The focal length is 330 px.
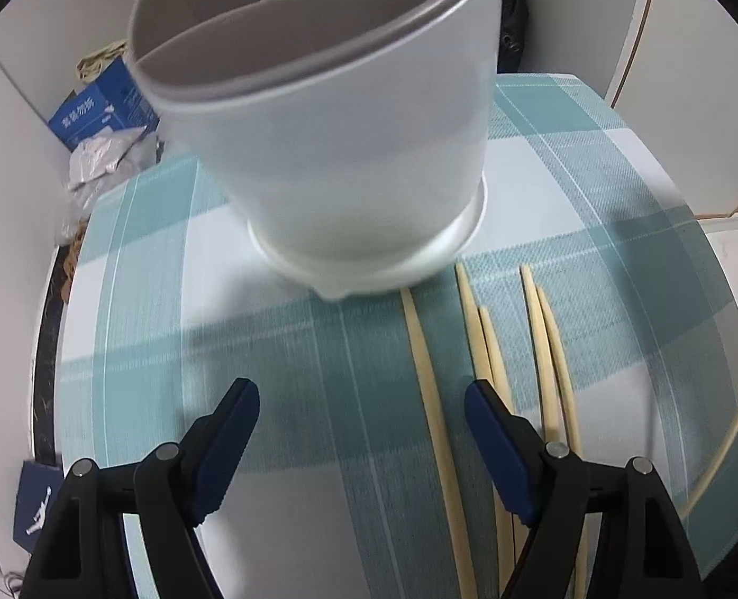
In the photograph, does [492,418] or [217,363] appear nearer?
[492,418]

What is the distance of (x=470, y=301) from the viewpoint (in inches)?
5.45

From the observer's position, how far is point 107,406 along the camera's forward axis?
138 millimetres

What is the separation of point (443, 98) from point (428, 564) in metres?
0.157

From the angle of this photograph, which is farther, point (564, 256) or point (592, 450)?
point (564, 256)

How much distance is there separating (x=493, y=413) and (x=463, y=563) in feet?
0.227

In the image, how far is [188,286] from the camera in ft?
0.525

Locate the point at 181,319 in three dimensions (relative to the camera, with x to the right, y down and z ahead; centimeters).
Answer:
(-9.9, 1.0, 15.3)

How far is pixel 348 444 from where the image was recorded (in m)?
0.122

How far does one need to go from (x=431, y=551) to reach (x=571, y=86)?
341 mm

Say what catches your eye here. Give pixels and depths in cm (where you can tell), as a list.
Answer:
- teal checked tablecloth (150, 344): 14.9 cm
- white utensil holder (340, 154): 7.0 cm
- blue box (92, 112)

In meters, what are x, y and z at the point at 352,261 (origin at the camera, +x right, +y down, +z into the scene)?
(-0.006, -0.014, 0.123)

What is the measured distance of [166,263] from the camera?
0.551ft

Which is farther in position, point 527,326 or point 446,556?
point 527,326

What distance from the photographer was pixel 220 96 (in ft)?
0.175

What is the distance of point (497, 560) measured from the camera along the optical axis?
0.094 metres

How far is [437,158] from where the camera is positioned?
81mm

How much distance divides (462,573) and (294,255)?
0.148 meters
